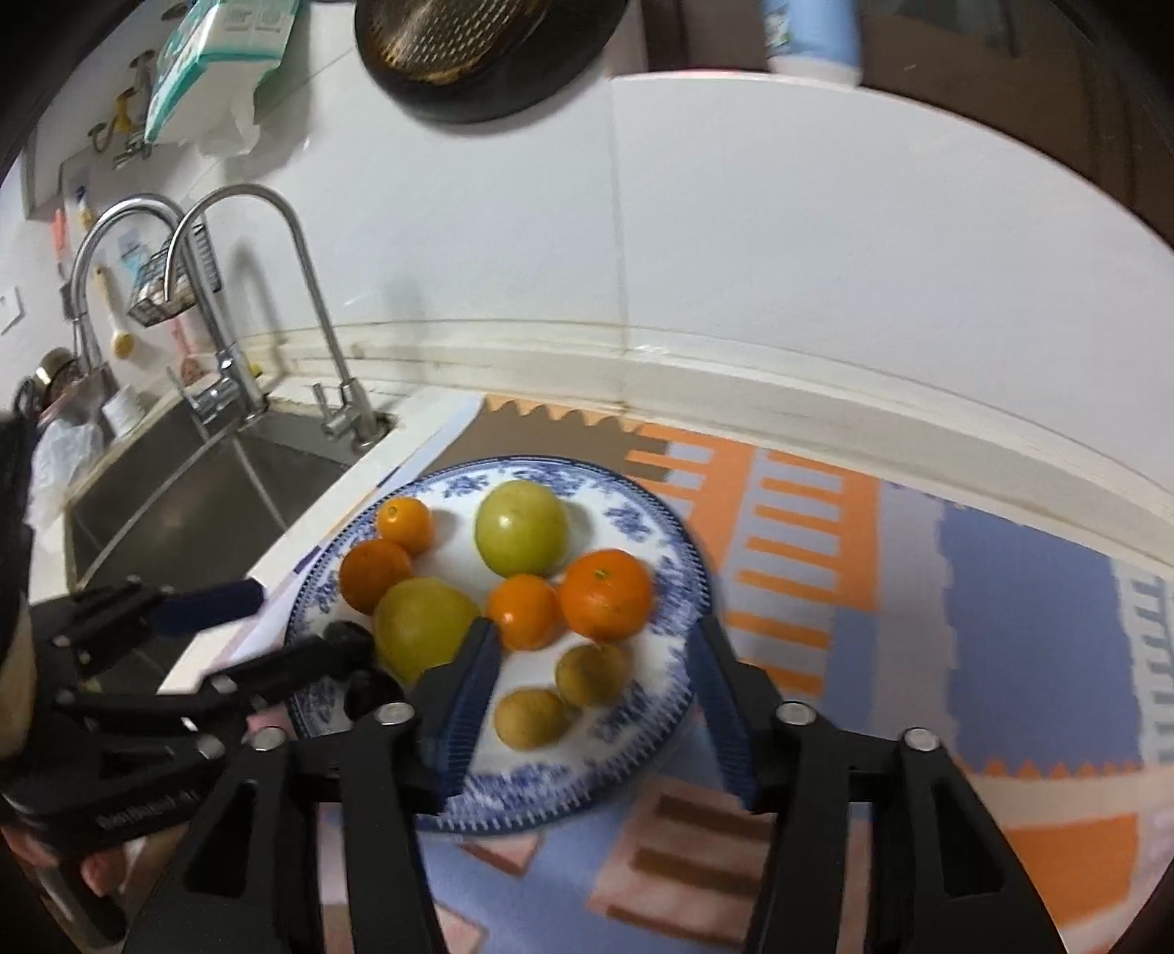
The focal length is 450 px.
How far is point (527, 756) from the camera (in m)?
0.155
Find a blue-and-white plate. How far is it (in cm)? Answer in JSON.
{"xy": [511, 793], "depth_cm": 14.0}
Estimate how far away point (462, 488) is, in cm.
27.2
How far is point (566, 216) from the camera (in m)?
0.267
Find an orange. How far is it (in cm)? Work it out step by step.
Pixel: (605, 594)
Edge pixels: (561, 605), (652, 585)
Size in pixels = sqrt((652 - 561)^2 + (605 - 585)^2) = 93 px
True size: about 4.0 cm
Distance = focal length * true size / size in pixels = 450 * 4.0 / 93 = 19.4 cm
